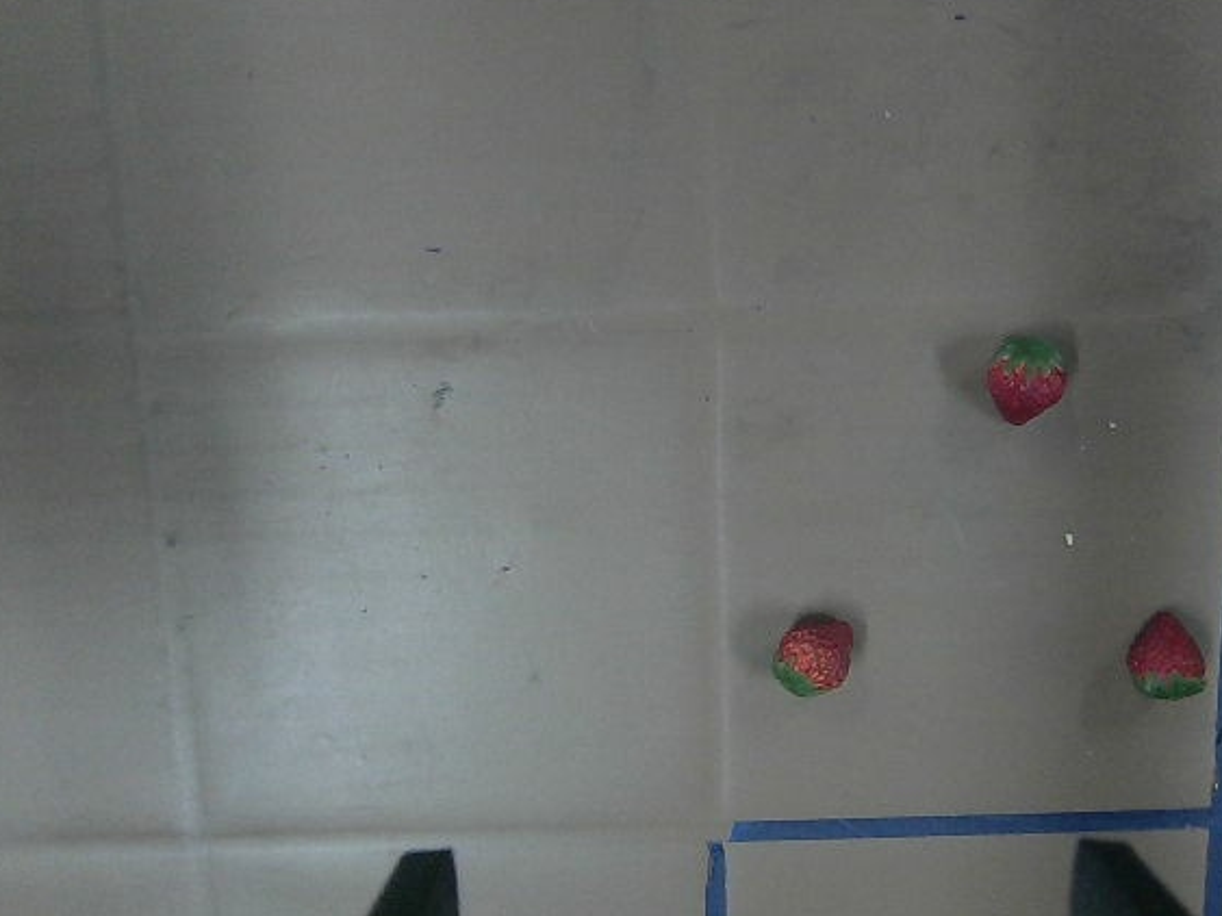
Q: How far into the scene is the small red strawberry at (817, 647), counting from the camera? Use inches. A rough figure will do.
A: 16
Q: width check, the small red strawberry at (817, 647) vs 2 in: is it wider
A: no
